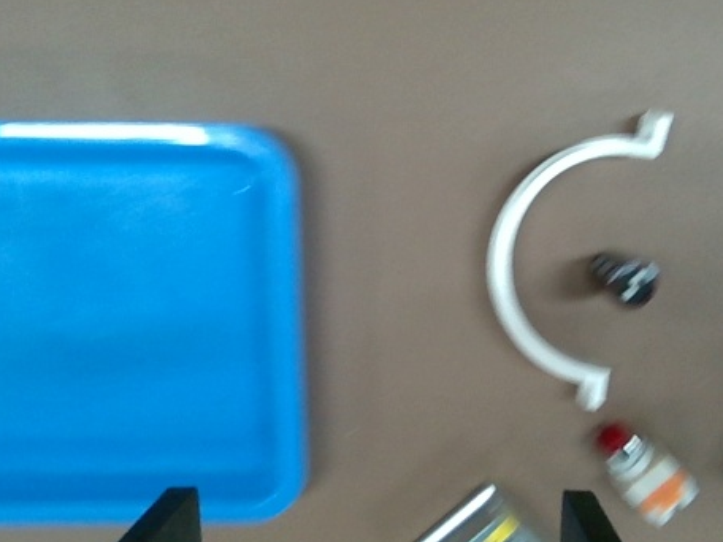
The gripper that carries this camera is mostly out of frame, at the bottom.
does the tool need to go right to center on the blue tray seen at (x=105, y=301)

Nope

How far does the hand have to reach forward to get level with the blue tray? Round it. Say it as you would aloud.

Twenty-five centimetres

